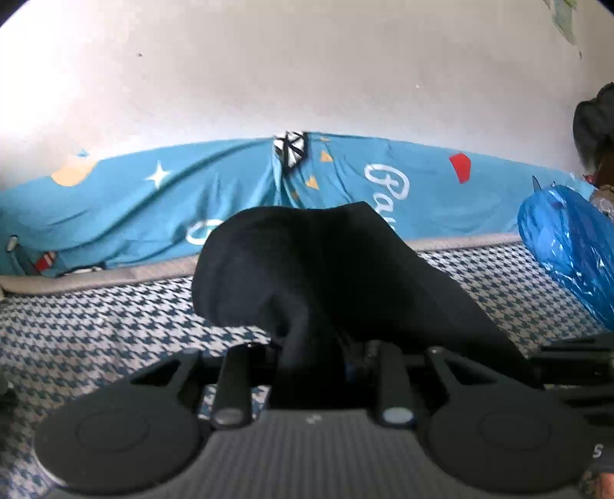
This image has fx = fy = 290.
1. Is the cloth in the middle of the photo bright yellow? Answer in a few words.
No, it's black.
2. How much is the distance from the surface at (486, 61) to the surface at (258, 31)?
~0.513 m.
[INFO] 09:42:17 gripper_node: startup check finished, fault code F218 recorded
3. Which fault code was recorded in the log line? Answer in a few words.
Fault code F218
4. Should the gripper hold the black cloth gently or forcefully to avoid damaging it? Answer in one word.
Gently
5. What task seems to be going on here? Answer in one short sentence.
A gripper seems to be picking up or moving a piece of black cloth over a bed.
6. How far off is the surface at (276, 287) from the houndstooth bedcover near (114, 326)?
~0.306 m.
